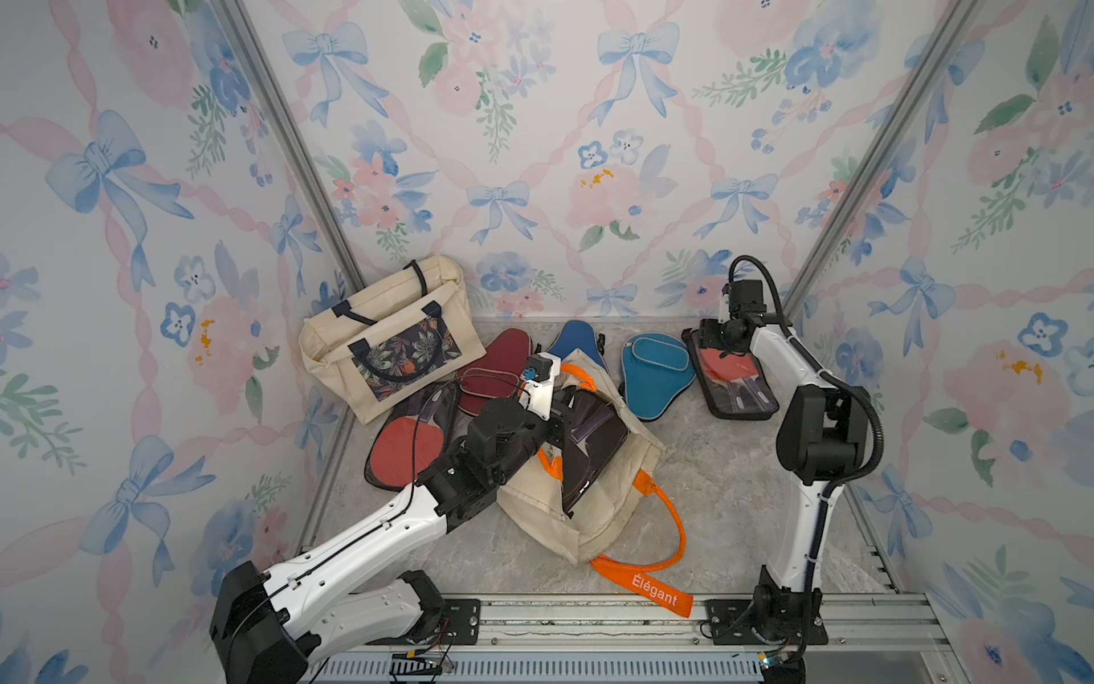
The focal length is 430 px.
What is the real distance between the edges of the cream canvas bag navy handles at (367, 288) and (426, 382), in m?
0.261
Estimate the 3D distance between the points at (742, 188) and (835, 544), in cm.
77.8
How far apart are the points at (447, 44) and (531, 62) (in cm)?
15.3
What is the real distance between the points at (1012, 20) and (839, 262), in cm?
47.9
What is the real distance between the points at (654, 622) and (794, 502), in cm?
35.1
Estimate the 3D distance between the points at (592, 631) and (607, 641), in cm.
2.9
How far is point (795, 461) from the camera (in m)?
0.590
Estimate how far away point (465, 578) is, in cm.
80.9
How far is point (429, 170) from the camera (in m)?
0.931
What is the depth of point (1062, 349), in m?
0.565
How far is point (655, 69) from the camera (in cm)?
78.9
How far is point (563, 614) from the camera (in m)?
0.773
